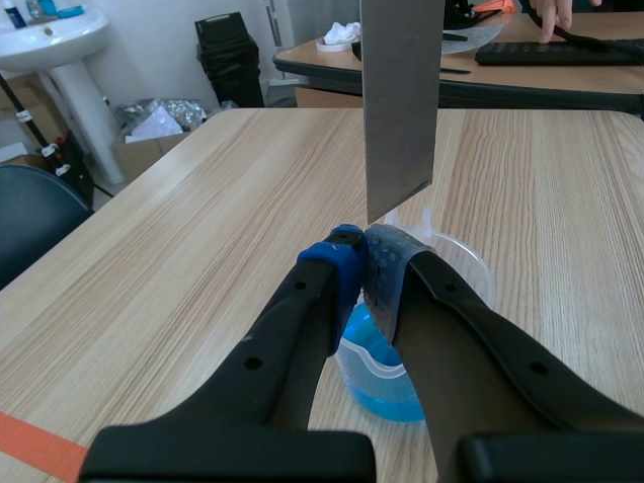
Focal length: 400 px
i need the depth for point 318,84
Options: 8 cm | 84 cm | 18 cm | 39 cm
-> 84 cm
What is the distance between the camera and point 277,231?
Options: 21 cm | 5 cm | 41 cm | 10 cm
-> 41 cm
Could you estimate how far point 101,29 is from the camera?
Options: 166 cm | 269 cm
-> 166 cm
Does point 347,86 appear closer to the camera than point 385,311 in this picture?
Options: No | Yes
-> No
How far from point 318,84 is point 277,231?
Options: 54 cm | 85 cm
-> 54 cm
